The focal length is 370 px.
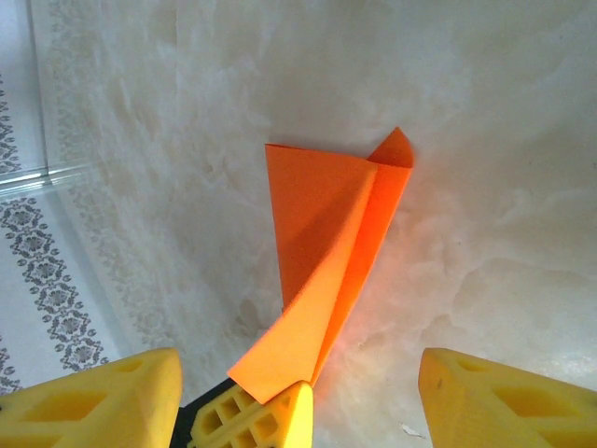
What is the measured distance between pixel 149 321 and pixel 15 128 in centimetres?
41.4

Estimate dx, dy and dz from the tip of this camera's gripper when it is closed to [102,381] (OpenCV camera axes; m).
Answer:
(-0.040, -0.005, -0.021)

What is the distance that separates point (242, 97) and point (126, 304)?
1.635ft

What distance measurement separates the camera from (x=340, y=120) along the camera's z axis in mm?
144

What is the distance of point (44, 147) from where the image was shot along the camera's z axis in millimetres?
679

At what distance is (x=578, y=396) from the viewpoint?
0.066 metres

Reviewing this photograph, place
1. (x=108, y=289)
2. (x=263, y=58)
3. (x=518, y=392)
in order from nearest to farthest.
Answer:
1. (x=518, y=392)
2. (x=263, y=58)
3. (x=108, y=289)

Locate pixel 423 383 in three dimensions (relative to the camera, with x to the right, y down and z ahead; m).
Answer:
(0.031, 0.039, 0.091)

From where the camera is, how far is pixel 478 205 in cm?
11.5

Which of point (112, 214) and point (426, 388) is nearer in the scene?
point (426, 388)

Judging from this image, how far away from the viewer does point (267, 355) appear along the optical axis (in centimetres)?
15.7

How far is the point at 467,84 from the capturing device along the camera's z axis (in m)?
0.106

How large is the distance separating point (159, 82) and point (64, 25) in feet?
0.650

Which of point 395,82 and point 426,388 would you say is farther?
point 395,82

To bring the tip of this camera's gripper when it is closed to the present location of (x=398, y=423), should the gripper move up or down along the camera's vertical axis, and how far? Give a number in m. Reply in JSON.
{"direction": "down", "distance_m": 0.061}

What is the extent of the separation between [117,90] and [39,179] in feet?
1.894

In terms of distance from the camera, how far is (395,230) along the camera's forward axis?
0.142 metres

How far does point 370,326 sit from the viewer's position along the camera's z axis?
17.1 cm

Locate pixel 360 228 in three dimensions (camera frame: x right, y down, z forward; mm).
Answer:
(26, 0, 153)

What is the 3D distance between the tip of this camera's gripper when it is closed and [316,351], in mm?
93

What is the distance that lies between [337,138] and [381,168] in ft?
0.079

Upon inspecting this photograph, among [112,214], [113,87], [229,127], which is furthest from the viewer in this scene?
[112,214]

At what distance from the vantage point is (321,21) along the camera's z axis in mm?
136

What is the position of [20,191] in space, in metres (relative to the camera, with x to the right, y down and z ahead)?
(-0.560, -0.073, 0.731)

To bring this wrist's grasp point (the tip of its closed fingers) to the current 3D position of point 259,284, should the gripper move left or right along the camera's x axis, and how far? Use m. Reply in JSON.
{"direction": "left", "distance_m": 0.026}

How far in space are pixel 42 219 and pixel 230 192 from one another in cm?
70.7

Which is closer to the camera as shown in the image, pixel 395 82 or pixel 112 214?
pixel 395 82
